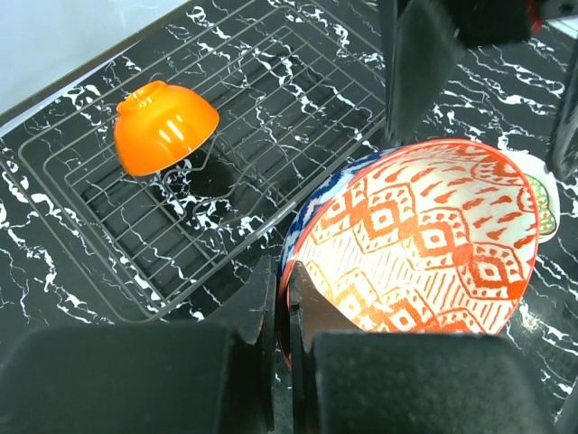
The orange bowl at 165,121 width? Tell me briefly.
Width-wise, the orange bowl at 165,121 comes in at 0.104 metres.
